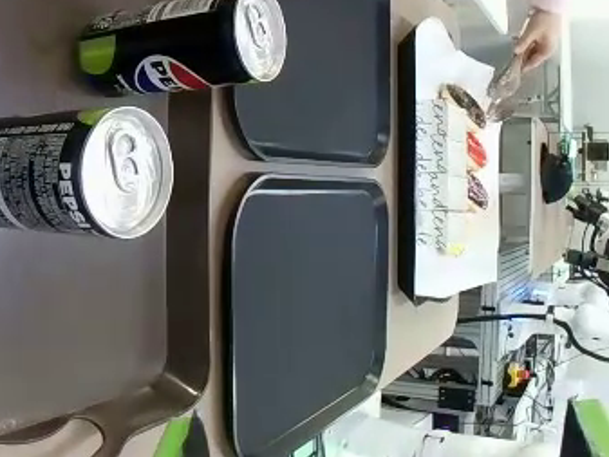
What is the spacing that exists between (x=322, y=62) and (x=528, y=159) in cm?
207.5

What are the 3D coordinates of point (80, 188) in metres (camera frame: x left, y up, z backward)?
(0.083, 0.014, -0.232)

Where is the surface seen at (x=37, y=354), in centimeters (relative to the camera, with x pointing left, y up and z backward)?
(15.5, -7.3, -35.4)

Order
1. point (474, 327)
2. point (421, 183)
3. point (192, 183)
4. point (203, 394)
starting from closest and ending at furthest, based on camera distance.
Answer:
point (192, 183) < point (203, 394) < point (421, 183) < point (474, 327)

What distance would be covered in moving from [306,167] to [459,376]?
2.396m

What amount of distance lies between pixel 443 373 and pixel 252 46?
2.727 m

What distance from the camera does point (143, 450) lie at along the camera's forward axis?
43.5cm

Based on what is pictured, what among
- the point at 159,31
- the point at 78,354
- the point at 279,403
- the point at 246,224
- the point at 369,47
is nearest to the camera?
the point at 159,31

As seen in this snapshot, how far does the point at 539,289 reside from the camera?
295.1cm

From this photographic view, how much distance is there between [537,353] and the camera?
2.978 meters

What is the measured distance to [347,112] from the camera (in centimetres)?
70.9

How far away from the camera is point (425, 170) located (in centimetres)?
86.9

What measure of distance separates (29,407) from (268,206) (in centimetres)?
28.8

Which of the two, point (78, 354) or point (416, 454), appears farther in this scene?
point (416, 454)

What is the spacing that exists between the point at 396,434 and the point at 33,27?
963mm

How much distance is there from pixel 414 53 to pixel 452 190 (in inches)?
8.52

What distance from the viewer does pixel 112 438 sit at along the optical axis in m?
0.381

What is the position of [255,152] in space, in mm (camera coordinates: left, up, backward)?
(41, 63, -545)

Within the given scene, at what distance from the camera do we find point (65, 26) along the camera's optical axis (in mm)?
359

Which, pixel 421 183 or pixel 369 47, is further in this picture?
pixel 421 183

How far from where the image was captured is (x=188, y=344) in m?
0.462

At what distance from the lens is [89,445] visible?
375 millimetres

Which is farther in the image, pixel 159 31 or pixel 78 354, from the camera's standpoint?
pixel 78 354
